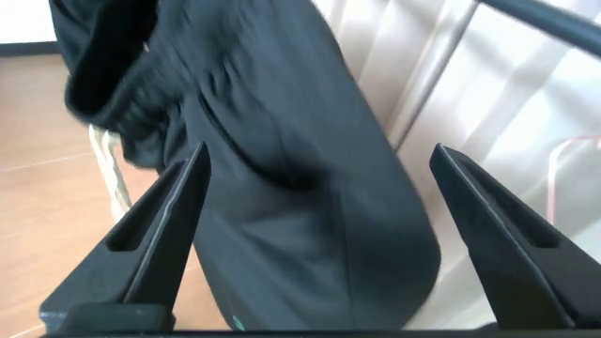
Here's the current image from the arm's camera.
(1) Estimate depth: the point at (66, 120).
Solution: 152.0 cm
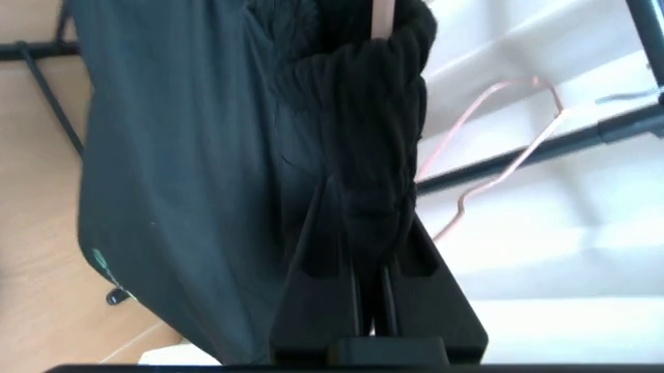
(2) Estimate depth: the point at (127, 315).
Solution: 99.0 cm
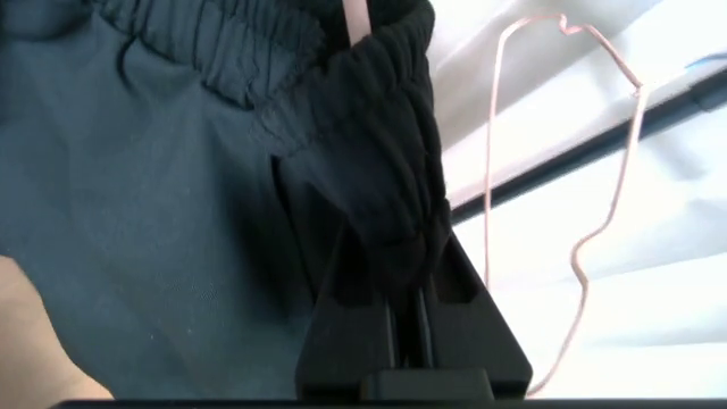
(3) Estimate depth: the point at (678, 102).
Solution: 29.2 cm
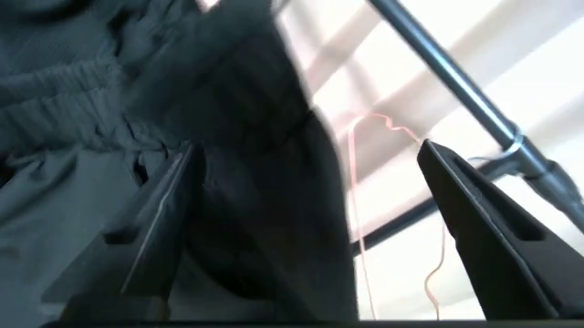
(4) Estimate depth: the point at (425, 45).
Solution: 39.0 cm
